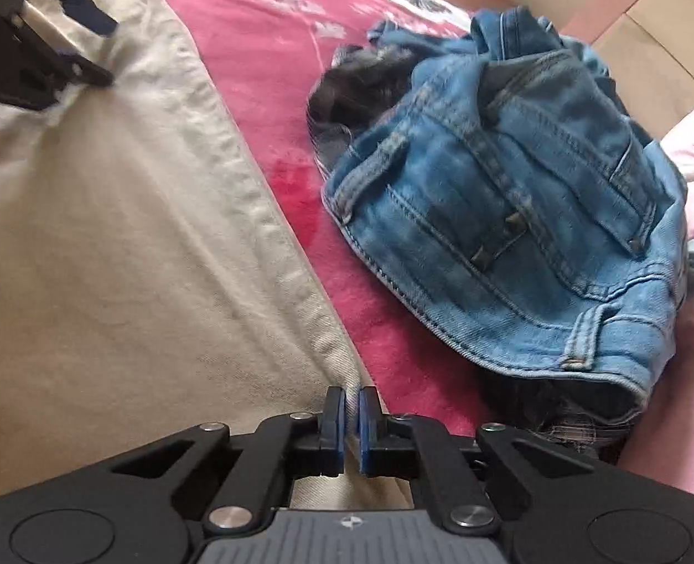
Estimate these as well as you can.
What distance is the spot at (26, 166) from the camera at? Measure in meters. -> 0.145
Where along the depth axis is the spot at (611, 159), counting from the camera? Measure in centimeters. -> 17.4
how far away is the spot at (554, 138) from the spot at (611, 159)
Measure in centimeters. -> 3.6
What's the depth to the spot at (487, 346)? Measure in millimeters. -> 163
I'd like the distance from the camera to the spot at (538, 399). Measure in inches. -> 6.8
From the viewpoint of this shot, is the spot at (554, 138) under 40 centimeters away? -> yes
